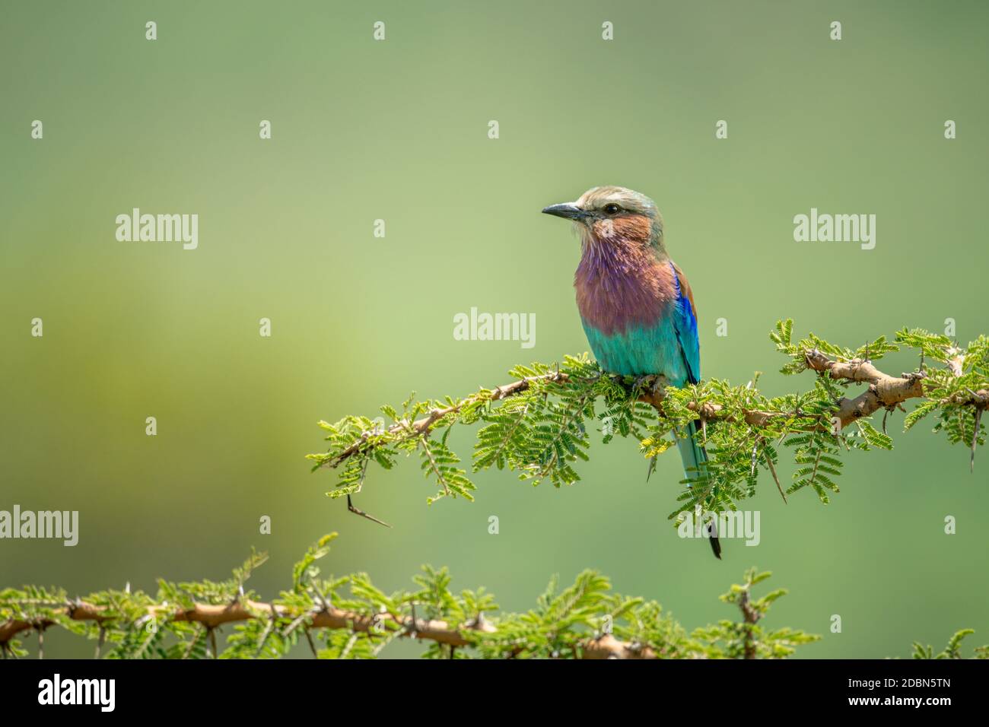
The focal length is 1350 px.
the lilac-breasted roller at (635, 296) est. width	3.4 in
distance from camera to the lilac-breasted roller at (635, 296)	40.6 in
